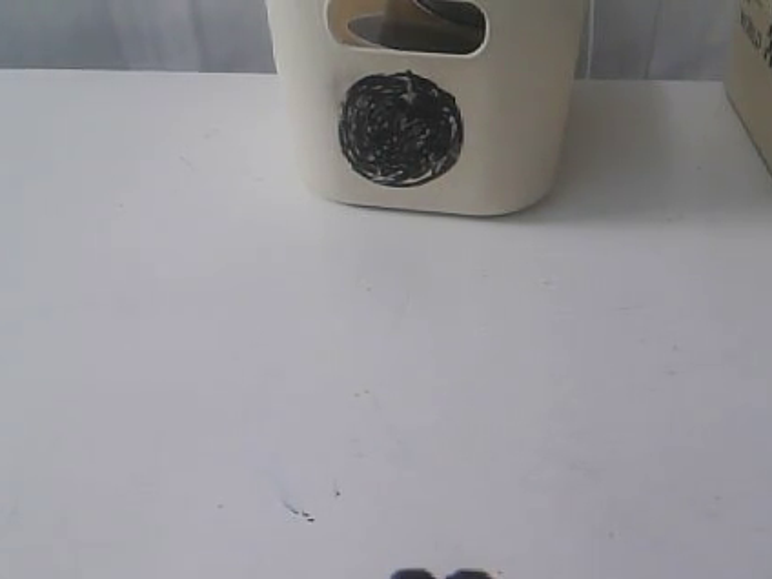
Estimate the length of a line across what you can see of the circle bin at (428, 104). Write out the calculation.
Physical span ≈ 14.8 cm
Edge pixels: (288, 107), (567, 107)
Span in pixels = 567 - 288 = 279 px
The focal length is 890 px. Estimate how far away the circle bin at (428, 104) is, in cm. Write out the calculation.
Depth = focal length · physical span / span in pixels = 890 · 14.8 / 279 = 47.2 cm
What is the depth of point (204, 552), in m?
0.312
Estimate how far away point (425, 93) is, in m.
0.448
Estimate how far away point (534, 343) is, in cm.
41.6
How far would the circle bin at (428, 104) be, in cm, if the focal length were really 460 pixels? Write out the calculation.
Depth = focal length · physical span / span in pixels = 460 · 14.8 / 279 = 24.4 cm
